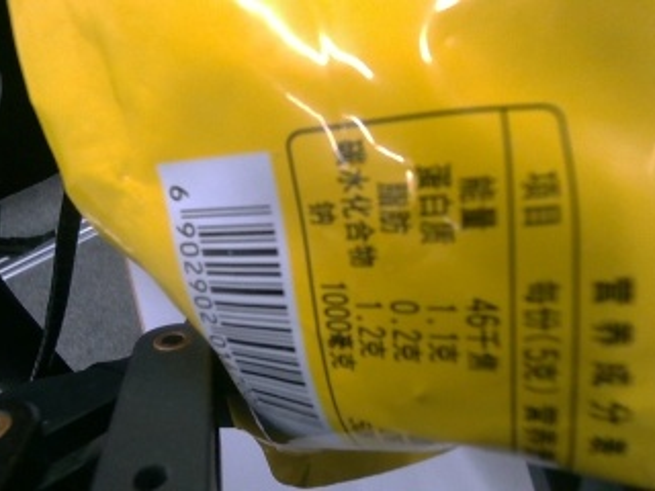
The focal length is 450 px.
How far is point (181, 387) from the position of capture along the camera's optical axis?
0.07 metres

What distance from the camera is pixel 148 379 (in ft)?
0.24

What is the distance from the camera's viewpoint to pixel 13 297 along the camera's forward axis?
1.013ft

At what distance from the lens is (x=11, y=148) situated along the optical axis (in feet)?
3.81

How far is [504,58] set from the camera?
0.05 metres

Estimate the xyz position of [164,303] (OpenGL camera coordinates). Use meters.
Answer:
(-0.078, -0.028, -0.211)

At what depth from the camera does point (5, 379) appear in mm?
326

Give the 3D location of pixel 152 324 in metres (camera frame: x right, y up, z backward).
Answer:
(-0.082, -0.037, -0.206)

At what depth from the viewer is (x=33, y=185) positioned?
1389mm

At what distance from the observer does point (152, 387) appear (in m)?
0.07

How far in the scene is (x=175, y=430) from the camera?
6.2 centimetres

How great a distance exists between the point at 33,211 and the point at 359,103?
155.1cm

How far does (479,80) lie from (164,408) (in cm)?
6.1

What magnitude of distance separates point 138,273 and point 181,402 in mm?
178

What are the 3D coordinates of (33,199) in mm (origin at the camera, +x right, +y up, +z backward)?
(-912, 143, -1349)
